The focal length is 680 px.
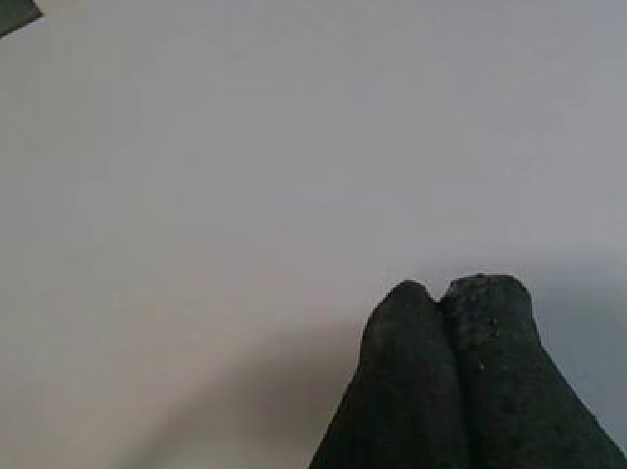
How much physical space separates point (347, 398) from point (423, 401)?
0.041ft

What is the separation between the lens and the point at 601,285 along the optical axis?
4.29 inches

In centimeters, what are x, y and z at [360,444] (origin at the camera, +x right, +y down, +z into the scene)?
(0.5, 2.1, 6.5)

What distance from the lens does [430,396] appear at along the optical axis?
0.218ft

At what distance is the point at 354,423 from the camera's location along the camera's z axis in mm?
69

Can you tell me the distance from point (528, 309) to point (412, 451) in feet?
0.12

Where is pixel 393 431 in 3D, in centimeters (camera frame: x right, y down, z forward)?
(0.8, 1.9, 6.4)

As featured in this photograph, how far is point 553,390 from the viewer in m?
0.07

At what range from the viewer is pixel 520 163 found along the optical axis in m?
0.13

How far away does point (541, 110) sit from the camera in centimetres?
14.2

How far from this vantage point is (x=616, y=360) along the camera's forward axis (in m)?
0.10

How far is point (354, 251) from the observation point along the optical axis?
133 millimetres

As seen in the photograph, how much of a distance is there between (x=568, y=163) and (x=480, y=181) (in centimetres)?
1.8

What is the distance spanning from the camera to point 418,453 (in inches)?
2.41

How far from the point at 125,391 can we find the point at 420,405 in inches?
3.12

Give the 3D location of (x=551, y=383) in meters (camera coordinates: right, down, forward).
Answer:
(0.026, 0.016, 0.070)

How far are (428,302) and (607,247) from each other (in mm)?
44

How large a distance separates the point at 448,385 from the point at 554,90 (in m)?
0.10
